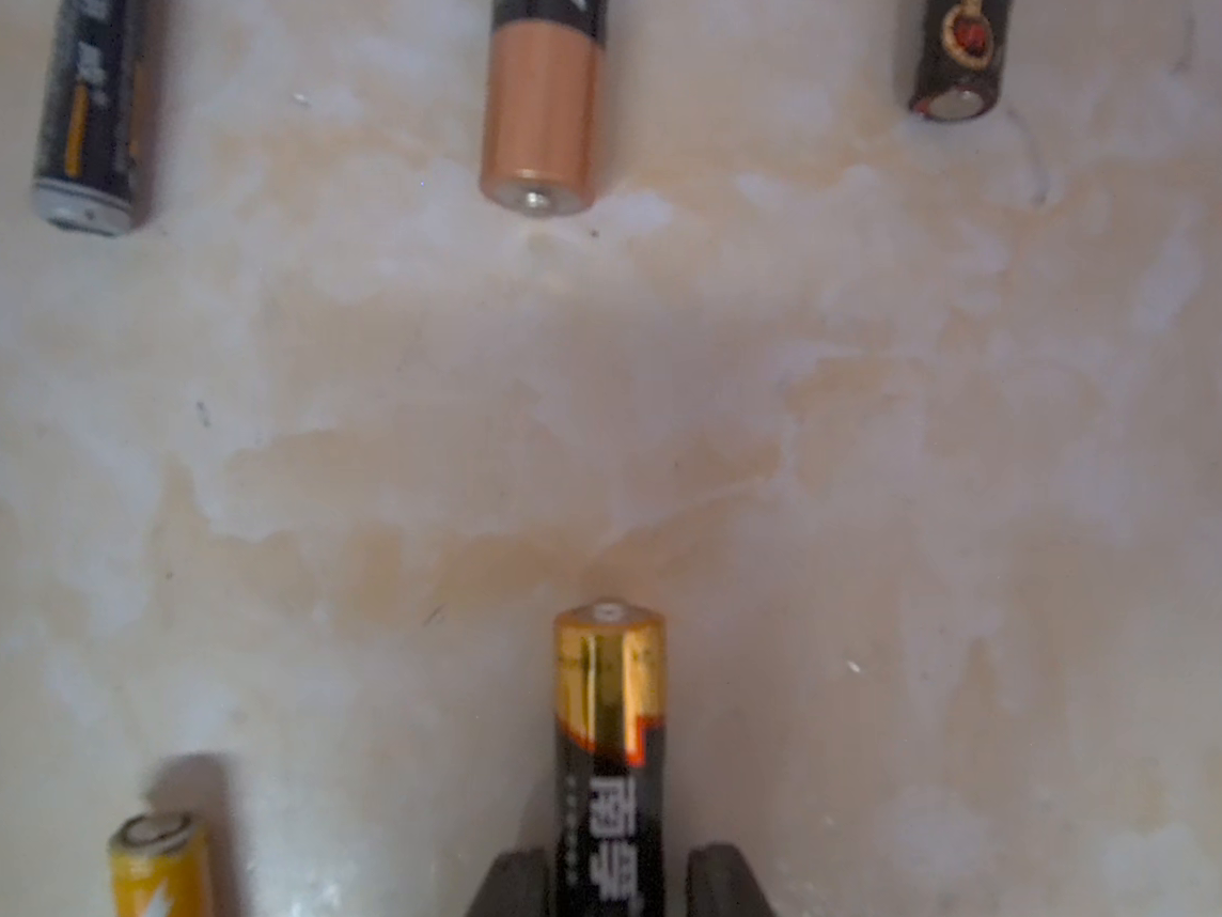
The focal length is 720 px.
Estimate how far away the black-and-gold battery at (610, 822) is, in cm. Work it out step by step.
True size ≈ 1.2 cm
Edge pixels: (561, 822), (661, 822)
Size in the image = 661 − 561 = 100 px
Distance = focal length × true size / size in the image = 720 × 1.2 / 100 = 8.6 cm
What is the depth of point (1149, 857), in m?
0.108
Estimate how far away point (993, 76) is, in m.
0.092
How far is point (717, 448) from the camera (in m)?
0.099
